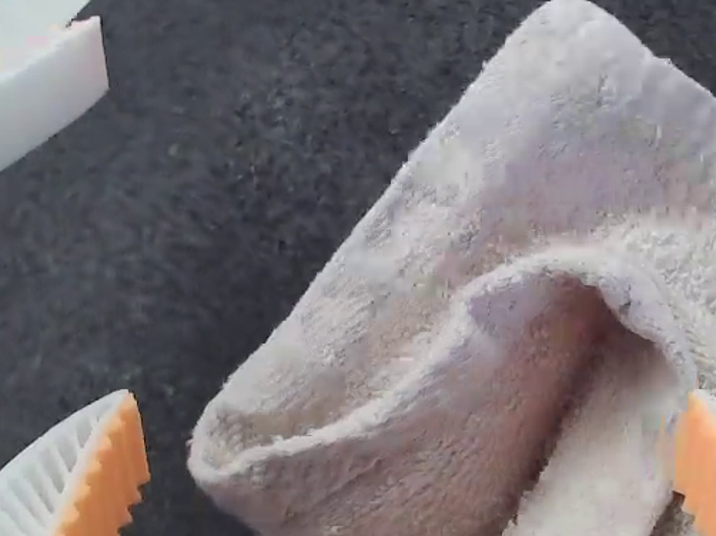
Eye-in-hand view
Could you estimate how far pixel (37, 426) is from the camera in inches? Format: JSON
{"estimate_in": 9.3}
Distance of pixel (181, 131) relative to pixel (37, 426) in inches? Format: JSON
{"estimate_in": 4.3}
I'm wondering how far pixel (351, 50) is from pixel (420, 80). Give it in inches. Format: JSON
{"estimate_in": 1.1}
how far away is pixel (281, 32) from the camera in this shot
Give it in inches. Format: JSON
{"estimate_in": 9.9}
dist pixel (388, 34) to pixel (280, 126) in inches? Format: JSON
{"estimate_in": 1.7}
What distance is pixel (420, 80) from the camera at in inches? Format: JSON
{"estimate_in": 8.8}
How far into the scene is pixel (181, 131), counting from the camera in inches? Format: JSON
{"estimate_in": 9.9}
